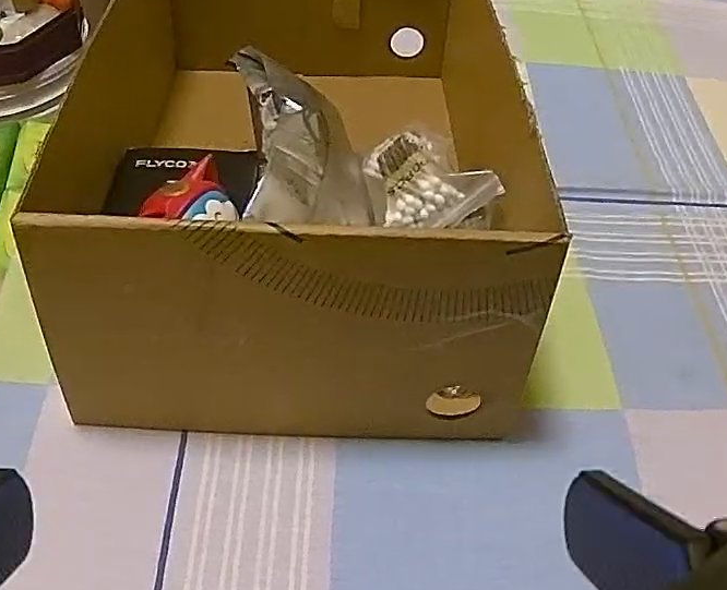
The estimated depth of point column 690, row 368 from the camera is 42.5 cm.
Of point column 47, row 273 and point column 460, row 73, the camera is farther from point column 460, row 73.
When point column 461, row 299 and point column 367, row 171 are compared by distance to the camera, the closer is point column 461, row 299.
